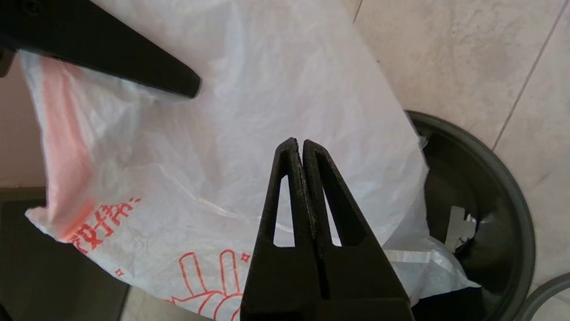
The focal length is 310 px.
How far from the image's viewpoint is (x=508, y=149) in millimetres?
479

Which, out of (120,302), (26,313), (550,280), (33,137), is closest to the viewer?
(550,280)

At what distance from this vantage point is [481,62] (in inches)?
19.47

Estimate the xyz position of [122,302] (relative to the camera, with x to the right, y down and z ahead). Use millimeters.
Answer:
(-487, 424, 910)

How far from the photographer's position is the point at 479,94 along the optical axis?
19.57 inches

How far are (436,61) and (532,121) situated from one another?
166 millimetres

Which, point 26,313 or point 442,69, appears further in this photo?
point 26,313

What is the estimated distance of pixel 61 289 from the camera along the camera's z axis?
30.51 inches

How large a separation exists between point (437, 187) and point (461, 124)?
4.36 inches

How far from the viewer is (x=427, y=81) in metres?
0.54

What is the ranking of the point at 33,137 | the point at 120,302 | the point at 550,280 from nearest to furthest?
the point at 550,280
the point at 33,137
the point at 120,302

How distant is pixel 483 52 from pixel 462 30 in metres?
0.05

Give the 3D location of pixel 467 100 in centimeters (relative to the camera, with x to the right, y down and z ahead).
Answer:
(29.2, -9.6, 50.6)

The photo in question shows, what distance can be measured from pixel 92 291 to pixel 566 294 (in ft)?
3.34

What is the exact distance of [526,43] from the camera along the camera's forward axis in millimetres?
467

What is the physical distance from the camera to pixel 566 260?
0.44 m

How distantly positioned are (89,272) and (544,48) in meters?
1.07

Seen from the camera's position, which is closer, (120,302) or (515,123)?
(515,123)

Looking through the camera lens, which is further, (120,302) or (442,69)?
(120,302)

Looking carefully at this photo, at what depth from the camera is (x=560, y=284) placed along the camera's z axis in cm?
44.0

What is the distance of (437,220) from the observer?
497 millimetres

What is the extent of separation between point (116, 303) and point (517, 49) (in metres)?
1.12

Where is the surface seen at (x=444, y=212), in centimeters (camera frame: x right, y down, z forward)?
(24.8, 8.2, 49.2)
